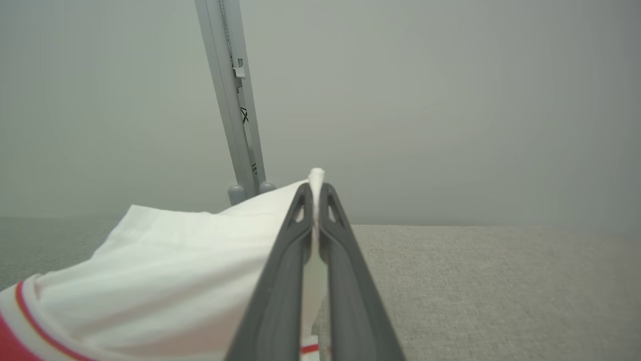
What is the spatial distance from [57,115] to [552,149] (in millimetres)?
1024

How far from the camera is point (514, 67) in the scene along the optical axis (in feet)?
1.35

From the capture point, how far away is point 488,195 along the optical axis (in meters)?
0.53

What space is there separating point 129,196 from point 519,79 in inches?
33.94

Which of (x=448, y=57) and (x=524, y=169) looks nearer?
(x=448, y=57)

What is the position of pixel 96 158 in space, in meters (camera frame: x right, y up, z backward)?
(-0.508, 0.044, -0.544)

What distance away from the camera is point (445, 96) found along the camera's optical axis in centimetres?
44.4

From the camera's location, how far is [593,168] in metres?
0.48

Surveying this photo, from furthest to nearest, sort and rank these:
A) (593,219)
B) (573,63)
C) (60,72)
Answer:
(593,219), (60,72), (573,63)

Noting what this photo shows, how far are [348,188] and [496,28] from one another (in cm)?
38.5

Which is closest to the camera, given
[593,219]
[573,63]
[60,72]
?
[573,63]

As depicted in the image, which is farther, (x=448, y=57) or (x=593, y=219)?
(x=593, y=219)

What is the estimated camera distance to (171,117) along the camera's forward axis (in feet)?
1.60

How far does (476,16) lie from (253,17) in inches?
14.30

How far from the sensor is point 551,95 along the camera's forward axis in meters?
0.43

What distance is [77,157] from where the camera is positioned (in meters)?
0.55

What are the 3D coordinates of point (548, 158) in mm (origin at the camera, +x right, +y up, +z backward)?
(462, 39, -479)

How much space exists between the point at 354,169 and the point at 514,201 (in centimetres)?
36.3

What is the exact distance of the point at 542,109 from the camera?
1.438 feet

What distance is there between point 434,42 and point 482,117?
16.8 centimetres

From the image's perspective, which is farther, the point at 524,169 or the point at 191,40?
the point at 524,169

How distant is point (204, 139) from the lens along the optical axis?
509 millimetres

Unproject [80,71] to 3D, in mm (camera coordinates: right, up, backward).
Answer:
(-460, 205, -453)
